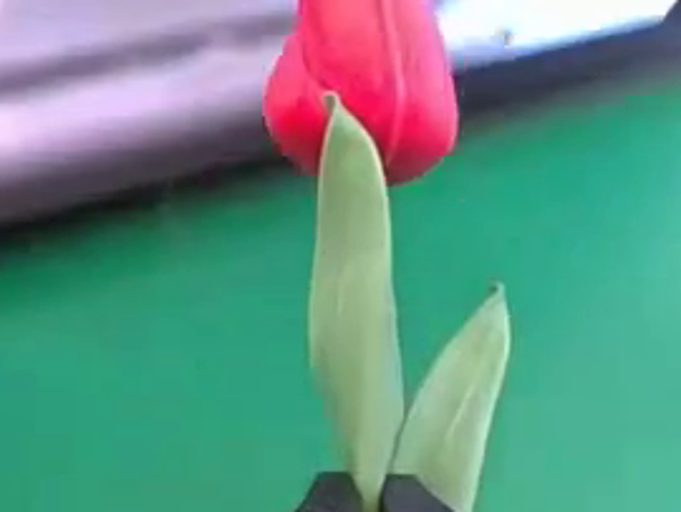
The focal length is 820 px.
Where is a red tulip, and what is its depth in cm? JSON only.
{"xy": [366, 51], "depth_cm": 11.7}
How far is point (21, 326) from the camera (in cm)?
22.4
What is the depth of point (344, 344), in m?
0.112
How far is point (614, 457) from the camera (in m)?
0.225
